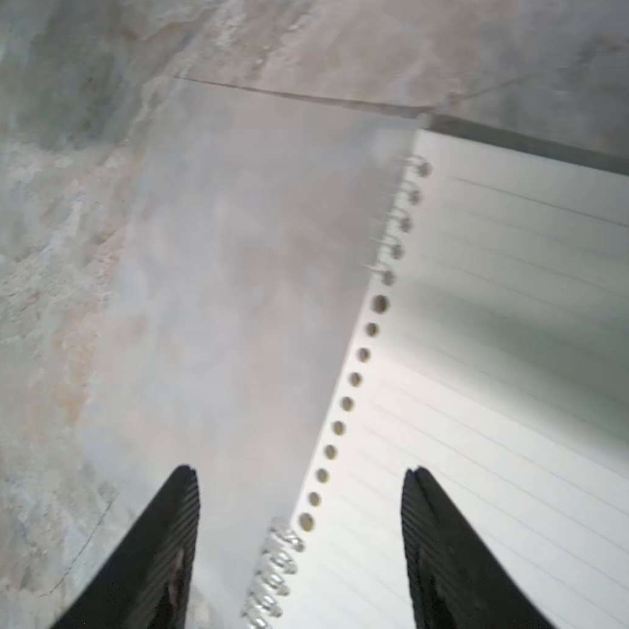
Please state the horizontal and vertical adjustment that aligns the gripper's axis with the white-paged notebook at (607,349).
9.8 centimeters right, 0.6 centimeters up

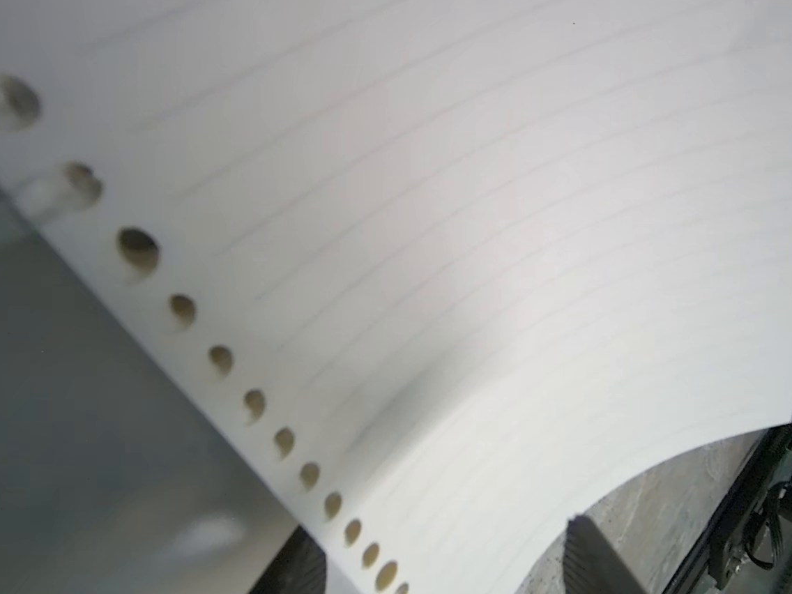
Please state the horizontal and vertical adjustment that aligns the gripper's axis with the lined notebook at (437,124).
0.2 centimeters left, 7.1 centimeters up

